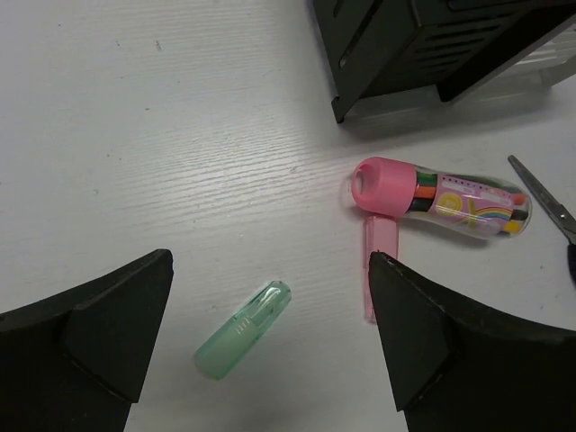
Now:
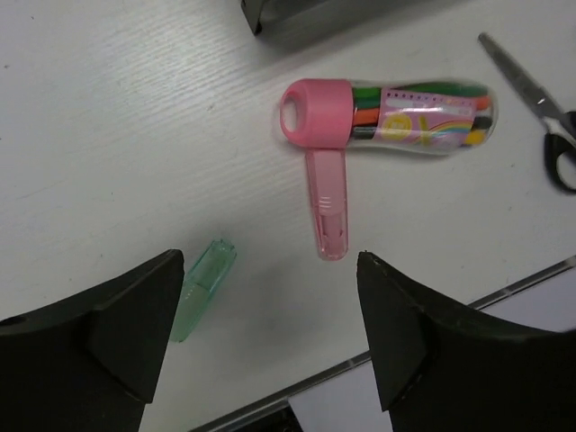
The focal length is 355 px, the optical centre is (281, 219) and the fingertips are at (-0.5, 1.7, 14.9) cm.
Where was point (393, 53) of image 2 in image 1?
[442, 156]
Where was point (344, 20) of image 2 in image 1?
[406, 126]
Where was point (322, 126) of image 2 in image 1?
[389, 193]
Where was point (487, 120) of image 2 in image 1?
[523, 213]
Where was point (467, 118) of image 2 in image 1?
[507, 207]
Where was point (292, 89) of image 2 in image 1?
[366, 163]
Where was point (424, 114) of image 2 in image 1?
[472, 198]
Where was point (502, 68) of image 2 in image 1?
[528, 185]
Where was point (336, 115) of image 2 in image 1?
[401, 186]
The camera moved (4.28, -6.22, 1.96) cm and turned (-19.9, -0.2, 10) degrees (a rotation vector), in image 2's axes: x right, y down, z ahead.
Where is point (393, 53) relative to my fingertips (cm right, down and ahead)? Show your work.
Match in image 1: (442, 156)
Lens distortion: small
Without the rotation = (442, 156) rotated by (19.9, 0.2, -10) degrees = (441, -19)
Parallax in y = -19 - 53 = -72 px
Pixels from centre = -19 - 219 = -238 px
Depth = (focal length · move down - pixels from centre · move ahead) / parallax = (355 · (-6.22) - (-238) · 1.96) / (-72) = (-2208.1 - (-466.48)) / (-72) = -1741.62 / (-72) = 24.2 cm
Right of the camera ≈ 7.8 cm
Down from the camera ≈ -11.5 cm
Offset = (right, down, depth) - fingertips = (7.8, -11.5, 24.2) - (-0.5, 1.7, 14.9) = (8.3, -13.2, 9.3) cm
Would closing now pinch that exact spot? no
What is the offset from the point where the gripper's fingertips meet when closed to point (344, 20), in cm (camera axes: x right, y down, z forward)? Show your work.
Match in image 1: (406, 126)
Lens distortion: small
Without the rotation = (406, 126) rotated by (19.9, 0.2, -10) degrees = (397, -52)
Parallax in y = -52 - 20 = -72 px
Pixels from centre = -52 - 219 = -271 px
Depth = (focal length · move down - pixels from centre · move ahead) / parallax = (355 · (-6.22) - (-271) · 1.96) / (-72) = (-2208.1 - (-531.16)) / (-72) = -1676.94 / (-72) = 23.3 cm
Right of the camera ≈ 4.2 cm
Down from the camera ≈ -13.2 cm
Offset = (right, down, depth) - fingertips = (4.2, -13.2, 23.3) - (-0.5, 1.7, 14.9) = (4.7, -14.9, 8.4) cm
Would closing now pinch that exact spot? no
